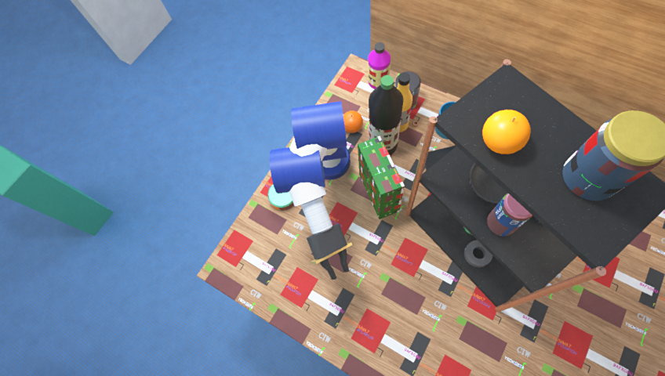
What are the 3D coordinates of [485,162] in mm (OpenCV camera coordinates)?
(247, -41, 651)

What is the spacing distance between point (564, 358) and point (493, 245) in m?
0.393

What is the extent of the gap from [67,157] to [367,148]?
1.982 m

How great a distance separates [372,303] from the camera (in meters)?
1.062

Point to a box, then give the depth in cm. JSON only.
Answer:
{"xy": [379, 177], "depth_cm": 99.1}

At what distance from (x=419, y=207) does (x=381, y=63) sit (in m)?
0.447

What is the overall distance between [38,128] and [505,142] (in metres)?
2.635

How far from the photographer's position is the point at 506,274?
104.8cm

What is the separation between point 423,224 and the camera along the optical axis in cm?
111.8

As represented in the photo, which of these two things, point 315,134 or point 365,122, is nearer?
point 315,134

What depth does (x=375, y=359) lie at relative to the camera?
1.009 m

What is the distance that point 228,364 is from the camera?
1756mm

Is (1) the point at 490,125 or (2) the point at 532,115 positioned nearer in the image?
(1) the point at 490,125

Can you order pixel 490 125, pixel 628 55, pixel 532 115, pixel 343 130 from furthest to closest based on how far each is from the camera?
1. pixel 628 55
2. pixel 343 130
3. pixel 532 115
4. pixel 490 125

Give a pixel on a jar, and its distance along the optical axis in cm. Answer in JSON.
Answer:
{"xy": [507, 216], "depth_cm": 75.2}

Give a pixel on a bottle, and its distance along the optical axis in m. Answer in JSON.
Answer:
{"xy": [386, 113], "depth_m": 1.010}

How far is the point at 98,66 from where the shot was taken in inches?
97.75

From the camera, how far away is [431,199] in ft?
3.754

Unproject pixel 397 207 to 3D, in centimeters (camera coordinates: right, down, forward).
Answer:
(17.7, 5.3, 110.7)

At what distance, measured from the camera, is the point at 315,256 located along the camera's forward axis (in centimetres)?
81.9
